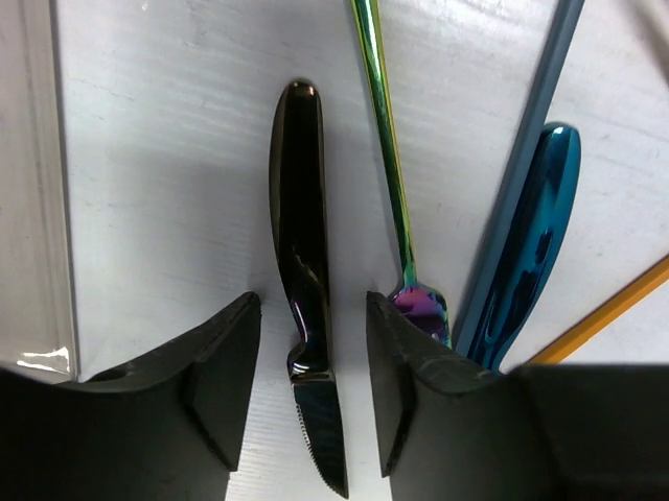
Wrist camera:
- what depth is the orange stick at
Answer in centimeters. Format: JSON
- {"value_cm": 14.0}
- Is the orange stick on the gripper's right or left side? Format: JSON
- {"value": "right"}
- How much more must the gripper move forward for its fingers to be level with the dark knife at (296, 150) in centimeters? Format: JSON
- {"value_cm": 1.3}
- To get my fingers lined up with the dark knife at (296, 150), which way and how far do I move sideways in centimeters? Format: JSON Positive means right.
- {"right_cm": -0.3}
